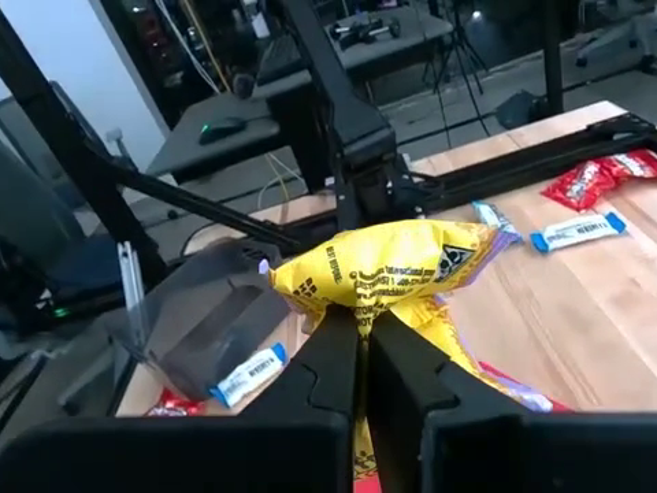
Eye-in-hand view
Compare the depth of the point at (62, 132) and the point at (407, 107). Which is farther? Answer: The point at (407, 107)
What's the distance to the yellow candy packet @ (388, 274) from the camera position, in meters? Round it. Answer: Approx. 0.1 m
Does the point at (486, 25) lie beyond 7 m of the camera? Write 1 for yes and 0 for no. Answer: 0
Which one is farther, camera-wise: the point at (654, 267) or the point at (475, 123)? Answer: The point at (475, 123)
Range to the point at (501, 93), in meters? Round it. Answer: Approx. 3.1 m
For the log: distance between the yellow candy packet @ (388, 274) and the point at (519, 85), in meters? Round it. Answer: Approx. 3.5 m
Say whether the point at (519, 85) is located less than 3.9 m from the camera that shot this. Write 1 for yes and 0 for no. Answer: 1
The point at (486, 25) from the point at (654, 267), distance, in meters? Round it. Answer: Approx. 3.4 m
